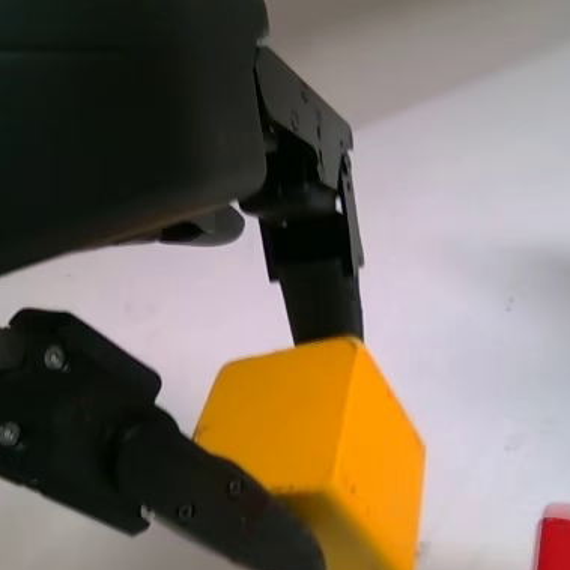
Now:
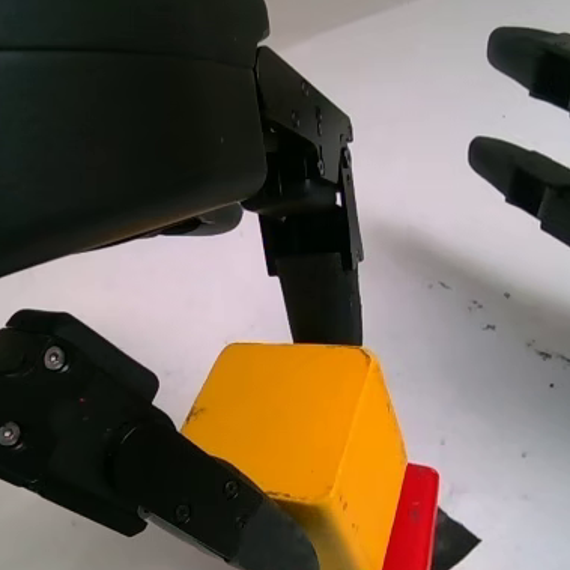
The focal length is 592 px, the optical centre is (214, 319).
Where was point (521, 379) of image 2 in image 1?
out of view
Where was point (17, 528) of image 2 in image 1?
out of view
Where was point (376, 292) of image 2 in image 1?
out of view
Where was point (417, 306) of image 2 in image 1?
out of view
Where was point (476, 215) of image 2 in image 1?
out of view
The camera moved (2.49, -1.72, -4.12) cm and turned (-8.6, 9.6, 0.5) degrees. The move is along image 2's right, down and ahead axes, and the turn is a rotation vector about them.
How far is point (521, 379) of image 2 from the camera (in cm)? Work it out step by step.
Same point in image 1: out of view, so can't triangulate
Depth by eye: about 25.8 cm
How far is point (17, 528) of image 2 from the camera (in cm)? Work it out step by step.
Same point in image 1: out of view, so can't triangulate
Depth by eye: about 24.9 cm
